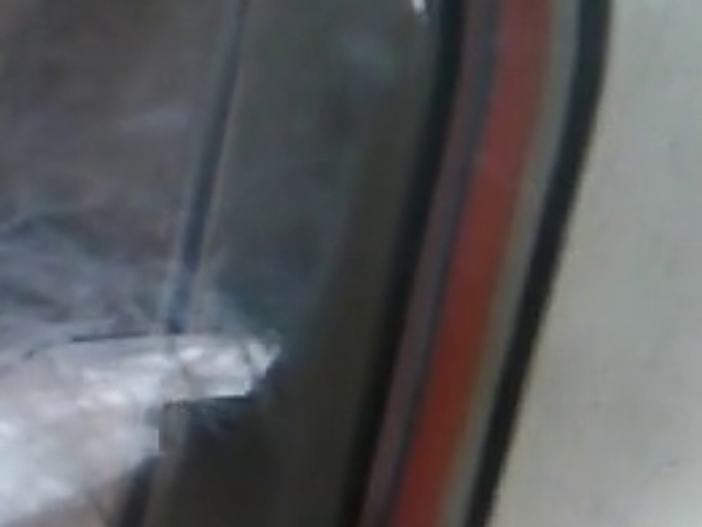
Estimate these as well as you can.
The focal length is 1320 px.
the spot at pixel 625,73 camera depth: 16.2 cm.
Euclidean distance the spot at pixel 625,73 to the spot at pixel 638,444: 4.4 cm.
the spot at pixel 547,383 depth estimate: 16.7 cm.
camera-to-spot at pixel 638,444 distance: 16.4 cm.
